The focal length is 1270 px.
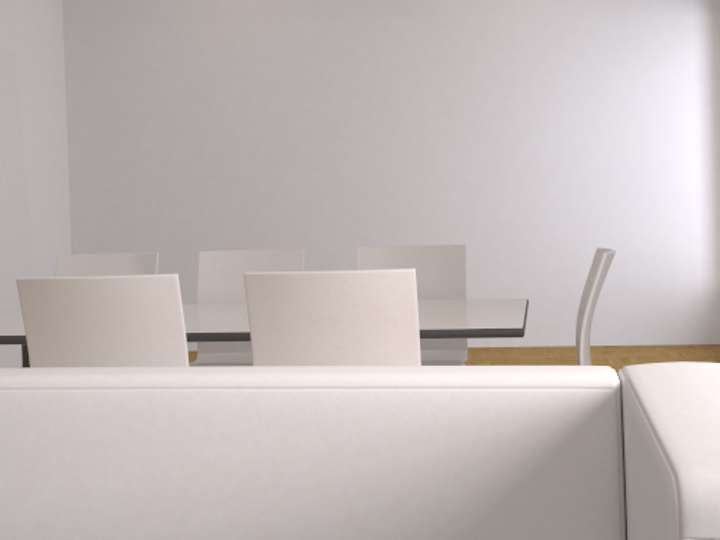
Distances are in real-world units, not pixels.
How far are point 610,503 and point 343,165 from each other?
8286mm

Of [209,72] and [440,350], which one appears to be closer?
[440,350]

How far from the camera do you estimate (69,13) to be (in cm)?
1015

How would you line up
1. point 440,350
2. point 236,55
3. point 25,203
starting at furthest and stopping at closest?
point 236,55, point 25,203, point 440,350

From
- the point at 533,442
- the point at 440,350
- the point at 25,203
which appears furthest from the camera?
the point at 25,203

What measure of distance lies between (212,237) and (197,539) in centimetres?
838

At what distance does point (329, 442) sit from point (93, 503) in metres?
0.35

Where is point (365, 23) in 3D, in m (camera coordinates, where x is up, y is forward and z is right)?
(1.92, 9.81, 0.04)

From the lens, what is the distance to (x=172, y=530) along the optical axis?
1782 millimetres

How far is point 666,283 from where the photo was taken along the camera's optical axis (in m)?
9.59

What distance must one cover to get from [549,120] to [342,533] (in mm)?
8181

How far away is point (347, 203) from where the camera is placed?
32.5 feet

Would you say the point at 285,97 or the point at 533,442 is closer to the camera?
the point at 533,442

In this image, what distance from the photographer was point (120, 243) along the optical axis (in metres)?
10.2

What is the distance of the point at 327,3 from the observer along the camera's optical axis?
32.3ft

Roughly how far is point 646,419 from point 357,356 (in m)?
2.09

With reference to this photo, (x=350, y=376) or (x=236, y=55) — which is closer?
(x=350, y=376)

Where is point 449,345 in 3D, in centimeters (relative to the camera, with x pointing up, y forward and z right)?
(-32, 538, 38)

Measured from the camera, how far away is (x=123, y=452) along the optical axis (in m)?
1.80

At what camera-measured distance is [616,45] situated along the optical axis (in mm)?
9558

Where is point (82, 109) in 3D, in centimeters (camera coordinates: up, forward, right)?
(130, 1017, -225)

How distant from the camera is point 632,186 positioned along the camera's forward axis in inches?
378

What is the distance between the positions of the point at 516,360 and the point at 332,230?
1916mm
